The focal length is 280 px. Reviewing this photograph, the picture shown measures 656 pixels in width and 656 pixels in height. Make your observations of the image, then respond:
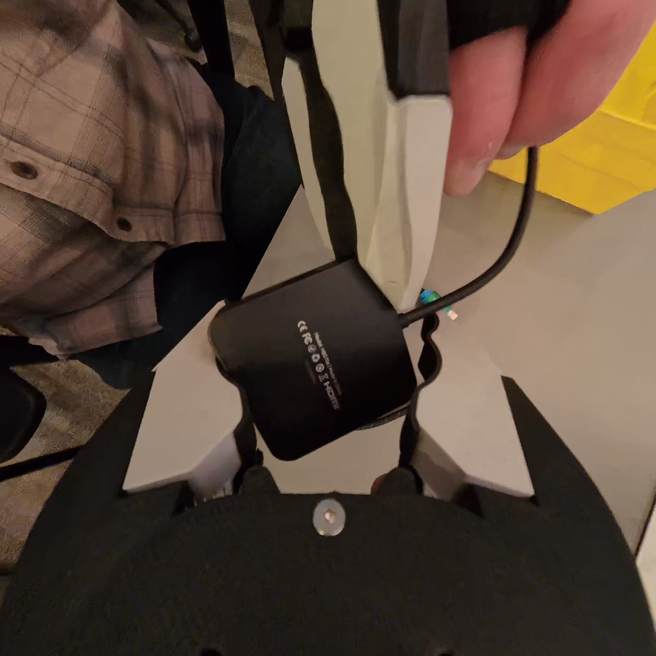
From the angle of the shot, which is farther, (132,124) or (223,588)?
(132,124)

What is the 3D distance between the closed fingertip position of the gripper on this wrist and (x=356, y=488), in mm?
209

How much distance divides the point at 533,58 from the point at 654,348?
14.32 inches

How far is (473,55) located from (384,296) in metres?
0.061

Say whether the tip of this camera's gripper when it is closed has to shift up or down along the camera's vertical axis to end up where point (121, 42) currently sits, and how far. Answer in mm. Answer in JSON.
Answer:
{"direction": "up", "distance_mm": 213}

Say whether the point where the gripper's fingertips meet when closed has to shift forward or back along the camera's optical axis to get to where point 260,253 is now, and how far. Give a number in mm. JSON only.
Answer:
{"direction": "forward", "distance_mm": 242}

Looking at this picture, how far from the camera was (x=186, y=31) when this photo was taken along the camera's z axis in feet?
3.677

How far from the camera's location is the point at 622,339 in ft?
0.926

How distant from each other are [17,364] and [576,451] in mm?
644

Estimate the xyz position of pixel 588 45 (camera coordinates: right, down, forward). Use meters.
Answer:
(0.057, -0.062, 0.060)

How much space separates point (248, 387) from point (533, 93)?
0.112 meters

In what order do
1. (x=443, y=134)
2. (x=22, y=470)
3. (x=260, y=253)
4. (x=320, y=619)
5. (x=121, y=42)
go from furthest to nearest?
(x=22, y=470), (x=260, y=253), (x=121, y=42), (x=443, y=134), (x=320, y=619)

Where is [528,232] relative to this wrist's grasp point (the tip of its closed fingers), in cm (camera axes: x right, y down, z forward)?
(22.2, -9.2, 15.2)

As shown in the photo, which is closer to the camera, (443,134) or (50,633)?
(50,633)

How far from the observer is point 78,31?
18.9cm

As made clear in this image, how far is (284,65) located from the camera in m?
0.098

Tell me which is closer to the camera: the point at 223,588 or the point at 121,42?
the point at 223,588

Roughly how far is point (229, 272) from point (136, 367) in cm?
16.4

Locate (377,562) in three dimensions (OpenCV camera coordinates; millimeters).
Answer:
(8, 38, 44)

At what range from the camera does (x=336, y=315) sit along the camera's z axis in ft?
0.297

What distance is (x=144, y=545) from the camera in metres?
0.046

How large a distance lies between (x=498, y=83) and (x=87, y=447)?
0.419 ft

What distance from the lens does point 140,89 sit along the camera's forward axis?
0.245 metres

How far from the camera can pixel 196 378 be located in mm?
84

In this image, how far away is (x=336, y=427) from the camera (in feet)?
0.318

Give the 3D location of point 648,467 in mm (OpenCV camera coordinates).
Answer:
(305, 133, 262)

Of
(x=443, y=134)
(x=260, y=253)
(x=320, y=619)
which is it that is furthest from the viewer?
(x=260, y=253)
